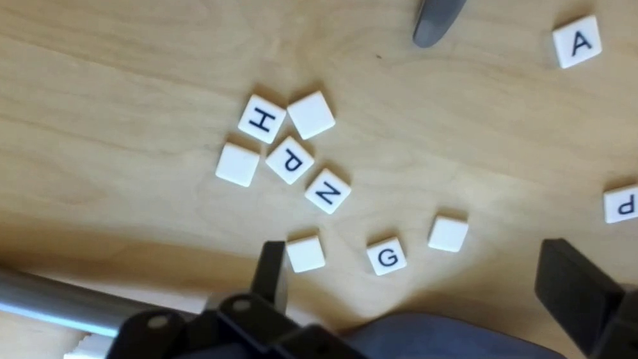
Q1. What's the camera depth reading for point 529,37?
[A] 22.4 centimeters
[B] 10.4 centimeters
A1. [A] 22.4 centimeters

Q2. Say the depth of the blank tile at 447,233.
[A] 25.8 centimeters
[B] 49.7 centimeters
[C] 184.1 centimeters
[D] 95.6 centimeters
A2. [A] 25.8 centimeters

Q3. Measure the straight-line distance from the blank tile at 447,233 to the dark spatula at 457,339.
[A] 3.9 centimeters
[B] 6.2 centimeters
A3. [B] 6.2 centimeters

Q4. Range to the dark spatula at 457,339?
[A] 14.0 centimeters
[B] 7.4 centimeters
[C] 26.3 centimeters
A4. [C] 26.3 centimeters

